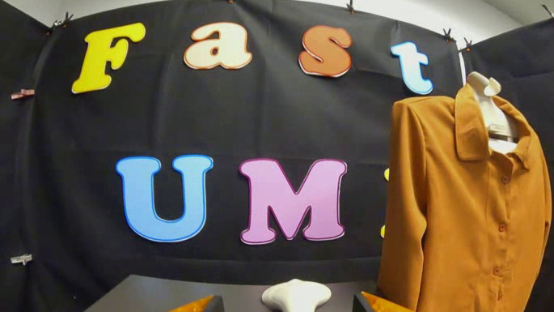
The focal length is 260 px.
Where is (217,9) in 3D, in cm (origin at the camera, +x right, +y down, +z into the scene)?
(-23.4, -65.7, 85.9)

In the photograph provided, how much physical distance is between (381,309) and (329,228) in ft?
2.485

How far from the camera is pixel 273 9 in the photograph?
900 mm

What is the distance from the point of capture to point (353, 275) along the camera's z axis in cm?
81.6

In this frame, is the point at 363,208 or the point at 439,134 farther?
the point at 363,208

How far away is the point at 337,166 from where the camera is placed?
2.824ft

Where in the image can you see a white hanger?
[491,112]

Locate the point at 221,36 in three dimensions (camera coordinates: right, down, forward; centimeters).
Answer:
(-20.1, -49.3, 84.9)

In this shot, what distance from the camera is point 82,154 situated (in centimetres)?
71.8

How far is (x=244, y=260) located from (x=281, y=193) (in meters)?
0.272

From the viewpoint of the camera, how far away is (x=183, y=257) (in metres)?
0.739

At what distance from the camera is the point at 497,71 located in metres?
0.869

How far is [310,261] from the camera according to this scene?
80.4cm

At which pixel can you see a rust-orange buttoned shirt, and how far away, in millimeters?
(471, 216), 318 millimeters

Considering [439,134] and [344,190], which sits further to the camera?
[344,190]

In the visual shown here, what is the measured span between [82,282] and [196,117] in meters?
0.795

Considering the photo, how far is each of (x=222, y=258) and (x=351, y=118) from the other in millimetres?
688

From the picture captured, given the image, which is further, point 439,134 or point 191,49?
point 191,49

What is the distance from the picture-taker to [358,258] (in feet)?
2.734
